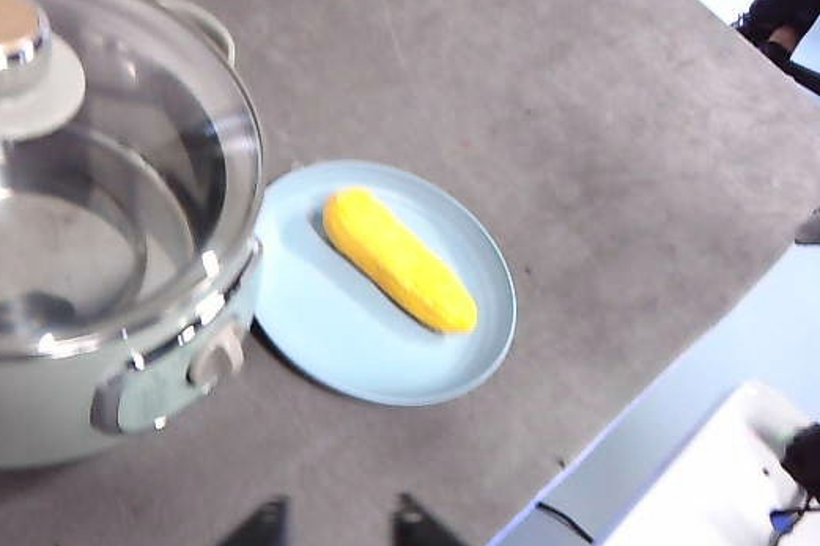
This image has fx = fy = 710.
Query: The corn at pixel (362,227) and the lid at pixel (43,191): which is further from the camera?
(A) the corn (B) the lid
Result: (A) the corn
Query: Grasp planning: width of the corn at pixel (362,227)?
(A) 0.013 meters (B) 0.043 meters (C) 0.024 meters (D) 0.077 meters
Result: (B) 0.043 meters
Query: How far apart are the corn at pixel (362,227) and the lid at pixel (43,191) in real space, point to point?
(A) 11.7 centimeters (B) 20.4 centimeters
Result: (B) 20.4 centimeters
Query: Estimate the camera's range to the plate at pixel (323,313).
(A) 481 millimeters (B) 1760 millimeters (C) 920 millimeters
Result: (A) 481 millimeters
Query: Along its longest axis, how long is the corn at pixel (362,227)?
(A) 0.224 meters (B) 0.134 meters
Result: (B) 0.134 meters
